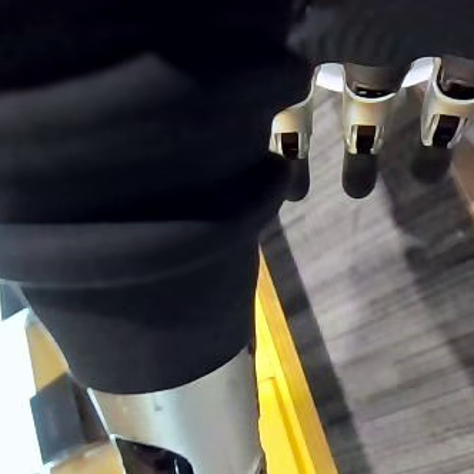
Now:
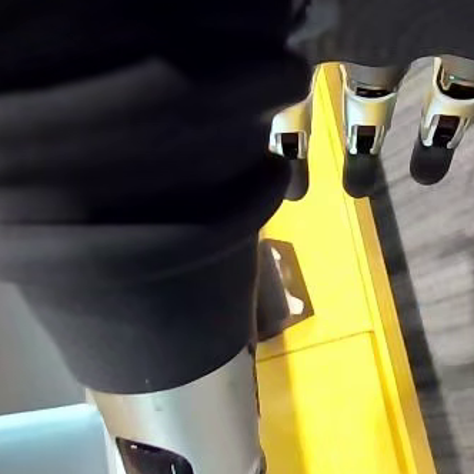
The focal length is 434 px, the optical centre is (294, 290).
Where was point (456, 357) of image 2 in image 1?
[364, 388]
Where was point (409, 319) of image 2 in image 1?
[314, 356]
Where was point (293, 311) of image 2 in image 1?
hidden
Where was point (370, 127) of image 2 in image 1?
on the gripper
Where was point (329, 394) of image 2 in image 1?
hidden
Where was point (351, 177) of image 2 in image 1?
on the gripper
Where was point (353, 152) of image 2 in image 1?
on the gripper
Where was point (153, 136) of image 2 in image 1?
on the gripper
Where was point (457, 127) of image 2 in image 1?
on the gripper
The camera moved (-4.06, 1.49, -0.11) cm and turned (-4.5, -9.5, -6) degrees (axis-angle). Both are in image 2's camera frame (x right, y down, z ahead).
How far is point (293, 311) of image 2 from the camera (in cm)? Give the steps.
Match in image 1: hidden, so can't triangulate
Estimated depth ~ 56.7 cm
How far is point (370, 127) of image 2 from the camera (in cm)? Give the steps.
Match in image 1: it moves with the camera, so can't triangulate
Estimated depth ~ 16.7 cm
